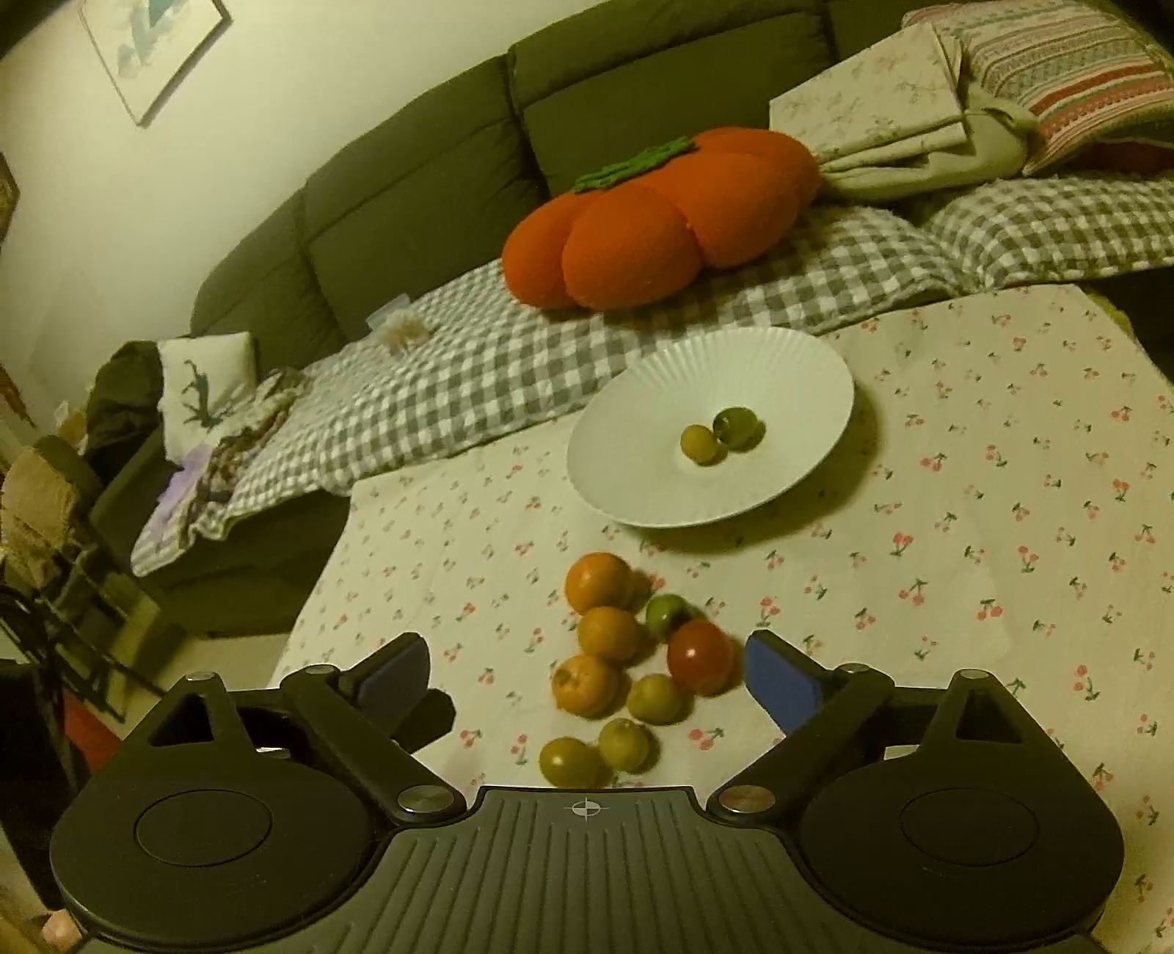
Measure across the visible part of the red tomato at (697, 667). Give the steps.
Real size ~ 3.4 cm
Edge pixels: (681, 687), (725, 633)
Apparent size = sqrt((725 - 681)**2 + (687 - 633)**2) = 70 px
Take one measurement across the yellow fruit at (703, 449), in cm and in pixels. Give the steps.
Real size ~ 3.2 cm
Edge pixels: (684, 429), (716, 462)
Apparent size = sqrt((716 - 684)**2 + (462 - 429)**2) = 46 px
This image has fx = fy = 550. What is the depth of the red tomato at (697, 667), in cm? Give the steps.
Distance = focal length * real size / apparent size = 550 * 3.4 / 70 = 26.7 cm
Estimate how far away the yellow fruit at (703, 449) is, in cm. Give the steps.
Distance = focal length * real size / apparent size = 550 * 3.2 / 46 = 38.3 cm
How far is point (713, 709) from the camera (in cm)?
25.8
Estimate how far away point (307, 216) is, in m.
1.026
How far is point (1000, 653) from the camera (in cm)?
19.7
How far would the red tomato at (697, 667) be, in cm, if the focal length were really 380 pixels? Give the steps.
Distance = focal length * real size / apparent size = 380 * 3.4 / 70 = 18.5 cm
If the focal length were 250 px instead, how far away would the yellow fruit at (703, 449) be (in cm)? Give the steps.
Distance = focal length * real size / apparent size = 250 * 3.2 / 46 = 17.4 cm
